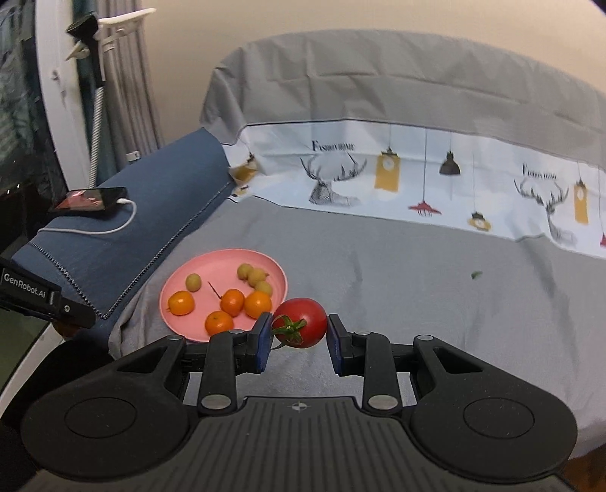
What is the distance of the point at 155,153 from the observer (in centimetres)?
58.5

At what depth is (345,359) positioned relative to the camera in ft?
0.315

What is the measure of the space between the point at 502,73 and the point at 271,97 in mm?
657

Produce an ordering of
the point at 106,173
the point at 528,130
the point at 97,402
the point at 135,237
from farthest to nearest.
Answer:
the point at 106,173 → the point at 528,130 → the point at 135,237 → the point at 97,402

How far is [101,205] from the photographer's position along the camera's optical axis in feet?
1.189

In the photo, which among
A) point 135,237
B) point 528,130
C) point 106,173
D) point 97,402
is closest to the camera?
point 97,402

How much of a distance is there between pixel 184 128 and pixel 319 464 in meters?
1.219

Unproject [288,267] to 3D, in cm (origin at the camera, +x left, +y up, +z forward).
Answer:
(2.1, -2.3, 49.3)

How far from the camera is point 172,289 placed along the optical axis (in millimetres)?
424

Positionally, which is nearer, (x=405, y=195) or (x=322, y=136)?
(x=405, y=195)

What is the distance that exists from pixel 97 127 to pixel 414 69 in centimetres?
92.1

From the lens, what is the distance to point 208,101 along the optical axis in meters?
0.731

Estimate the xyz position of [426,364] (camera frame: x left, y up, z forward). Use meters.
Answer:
(-0.036, -0.032, 0.072)

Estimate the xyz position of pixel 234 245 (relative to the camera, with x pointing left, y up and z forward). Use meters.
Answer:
(0.127, 0.015, 0.537)

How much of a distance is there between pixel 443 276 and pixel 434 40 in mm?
624

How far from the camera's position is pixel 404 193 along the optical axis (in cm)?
66.2

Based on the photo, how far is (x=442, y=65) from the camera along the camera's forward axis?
0.553 meters

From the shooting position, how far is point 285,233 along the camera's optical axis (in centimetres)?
57.1

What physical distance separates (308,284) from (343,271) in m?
0.066

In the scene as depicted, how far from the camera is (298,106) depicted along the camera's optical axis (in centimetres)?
68.7

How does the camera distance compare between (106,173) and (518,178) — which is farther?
(106,173)

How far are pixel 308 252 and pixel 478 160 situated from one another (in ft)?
1.708

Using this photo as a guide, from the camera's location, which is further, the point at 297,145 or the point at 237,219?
the point at 297,145
